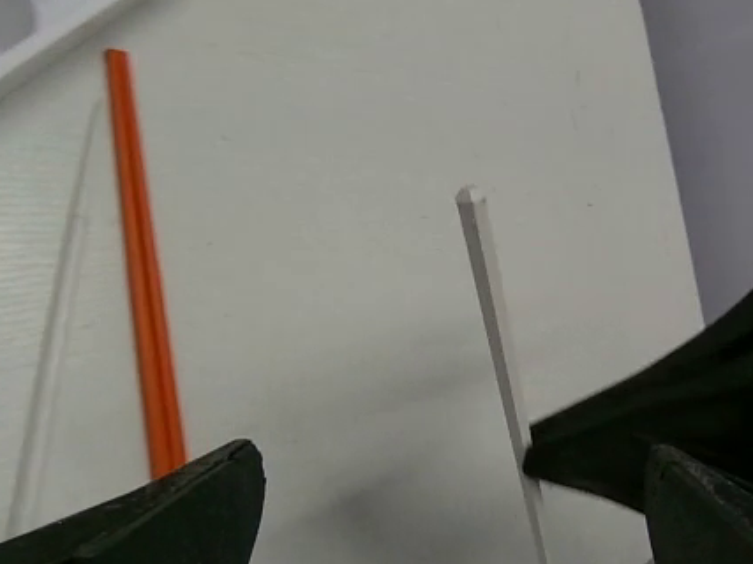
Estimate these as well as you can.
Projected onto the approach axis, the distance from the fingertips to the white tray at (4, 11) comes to 6.2 in.
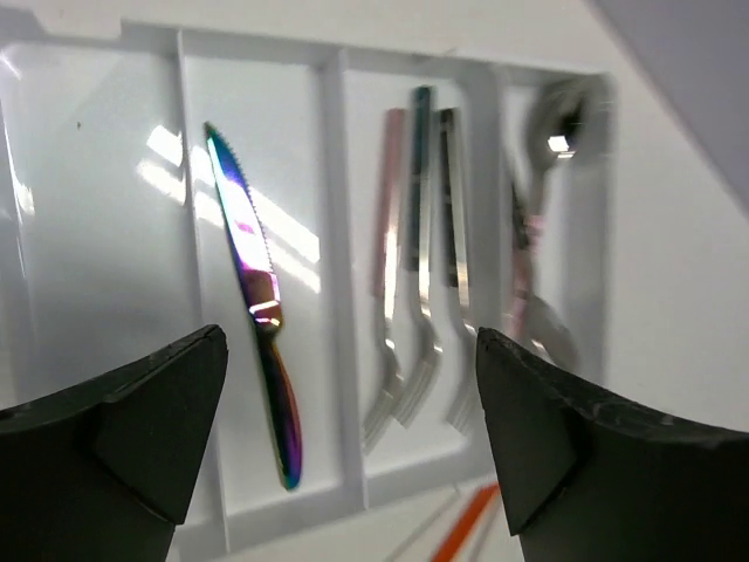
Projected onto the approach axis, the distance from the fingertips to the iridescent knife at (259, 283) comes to 3.4 in.
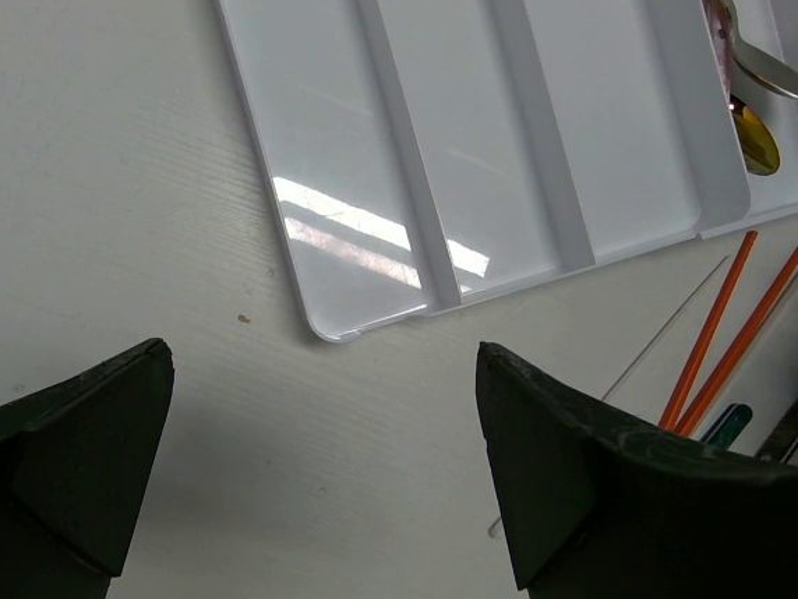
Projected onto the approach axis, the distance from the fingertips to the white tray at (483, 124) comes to 7.8 in.
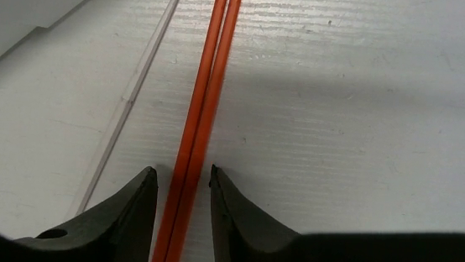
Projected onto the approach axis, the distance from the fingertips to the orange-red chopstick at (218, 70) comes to 1.1 in.
